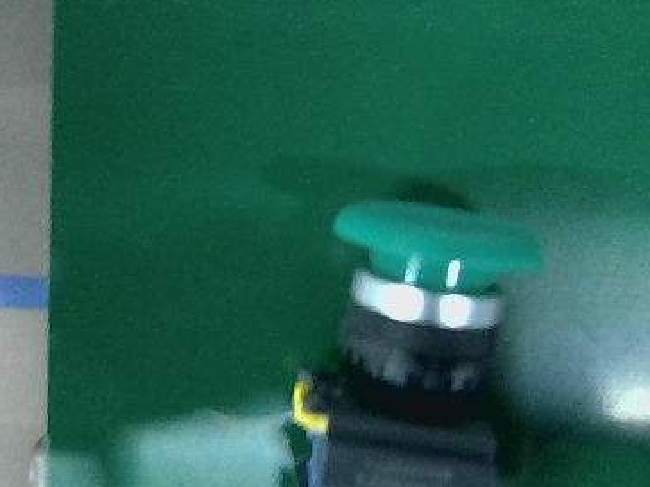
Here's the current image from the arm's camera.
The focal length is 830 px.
The surface at [208, 11] is how far from the camera? A rough figure will do. Use a full sentence.
The surface at [208, 11] has a depth from the camera of 17 centimetres.
Calculate the distance from the surface at [208, 11] to the surface at [113, 448]. A rough figure will do. Use a full sentence.
The estimated distance from the surface at [113, 448] to the surface at [208, 11] is 10 centimetres.
Tell me if the surface at [384, 432] is beyond 9.4 centimetres from the camera. True or false?
true
Estimate the distance between the camera and the surface at [561, 482]. A rough figure will do. Use a full sentence.
From the viewpoint of this photo, the surface at [561, 482] is 19 centimetres away.
What's the depth of the surface at [113, 448] in this frame? A rough figure will do. Use a full sentence.
The depth of the surface at [113, 448] is 18 centimetres.
the depth at the surface at [74, 68]? A rough figure will do. Use a full sentence.
Relative to the camera, the surface at [74, 68] sits at a depth of 17 centimetres.
What is the true 3D distance from the surface at [561, 482] to the surface at [647, 428]? A rough figure will do. Use a full sentence.
distance from the surface at [561, 482] to the surface at [647, 428] is roughly 2 centimetres
